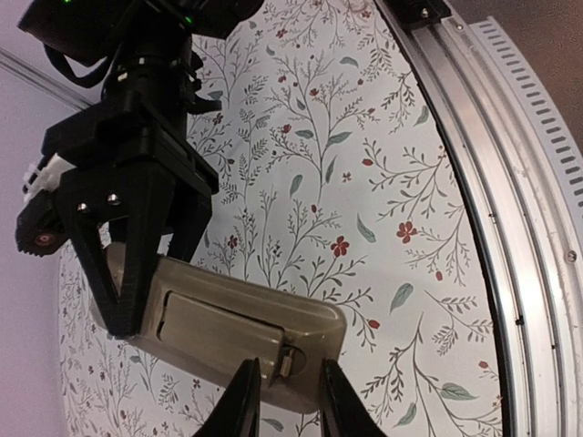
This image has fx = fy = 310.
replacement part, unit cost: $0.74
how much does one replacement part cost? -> $0.74
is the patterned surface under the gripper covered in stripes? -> no, it has a pattern of flowers, leaves and branches rather than stripes.
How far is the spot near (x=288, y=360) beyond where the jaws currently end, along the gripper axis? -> Estimated 0.5 inches.
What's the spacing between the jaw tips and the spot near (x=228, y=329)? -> My estimate: 1.3 inches.
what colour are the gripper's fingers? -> the gripper's fingers are black.
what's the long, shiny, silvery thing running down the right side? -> a metal rail
